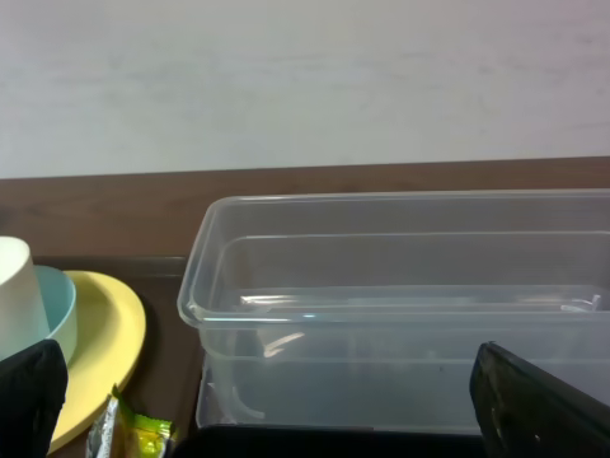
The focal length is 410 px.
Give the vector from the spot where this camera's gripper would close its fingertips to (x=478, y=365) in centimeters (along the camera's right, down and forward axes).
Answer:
(5.0, -0.3, 0.6)

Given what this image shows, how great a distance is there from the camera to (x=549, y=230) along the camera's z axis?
13.02 inches

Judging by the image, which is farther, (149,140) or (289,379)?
(149,140)

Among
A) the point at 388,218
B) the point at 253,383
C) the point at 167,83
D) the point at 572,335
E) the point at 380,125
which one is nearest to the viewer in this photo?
the point at 572,335

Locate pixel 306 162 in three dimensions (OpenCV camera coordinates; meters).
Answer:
(0.001, -0.097, 0.605)

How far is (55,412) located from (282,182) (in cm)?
49.6

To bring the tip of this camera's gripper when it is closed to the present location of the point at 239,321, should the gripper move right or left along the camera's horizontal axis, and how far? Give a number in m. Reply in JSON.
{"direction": "left", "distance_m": 0.022}

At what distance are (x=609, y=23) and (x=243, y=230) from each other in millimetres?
528

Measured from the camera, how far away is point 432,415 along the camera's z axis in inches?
10.11

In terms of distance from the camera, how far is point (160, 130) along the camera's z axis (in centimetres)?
57.0

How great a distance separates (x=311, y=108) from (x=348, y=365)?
1.354 feet

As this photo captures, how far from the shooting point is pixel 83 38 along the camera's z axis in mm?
502

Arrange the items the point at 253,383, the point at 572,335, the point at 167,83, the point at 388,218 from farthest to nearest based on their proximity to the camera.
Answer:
the point at 167,83, the point at 388,218, the point at 253,383, the point at 572,335

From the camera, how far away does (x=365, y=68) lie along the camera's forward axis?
542 millimetres

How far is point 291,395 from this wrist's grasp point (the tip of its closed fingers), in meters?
0.17

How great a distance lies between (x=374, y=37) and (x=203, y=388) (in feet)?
1.50

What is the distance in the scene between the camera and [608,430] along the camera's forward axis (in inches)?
2.66

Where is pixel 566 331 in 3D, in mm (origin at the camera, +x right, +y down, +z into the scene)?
(127, 50, 215)

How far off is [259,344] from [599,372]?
182mm

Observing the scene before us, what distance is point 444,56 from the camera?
0.54 m

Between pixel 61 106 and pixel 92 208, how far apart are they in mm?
161

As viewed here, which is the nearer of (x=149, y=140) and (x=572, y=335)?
(x=572, y=335)

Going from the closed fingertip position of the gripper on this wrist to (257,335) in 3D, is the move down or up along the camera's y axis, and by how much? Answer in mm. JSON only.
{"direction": "down", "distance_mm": 21}

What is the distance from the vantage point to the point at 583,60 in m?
0.55

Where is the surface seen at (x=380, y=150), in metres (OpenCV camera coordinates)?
(0.106, -0.112, 0.602)

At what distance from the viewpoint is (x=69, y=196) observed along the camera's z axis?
0.54m

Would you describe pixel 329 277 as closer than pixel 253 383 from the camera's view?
No
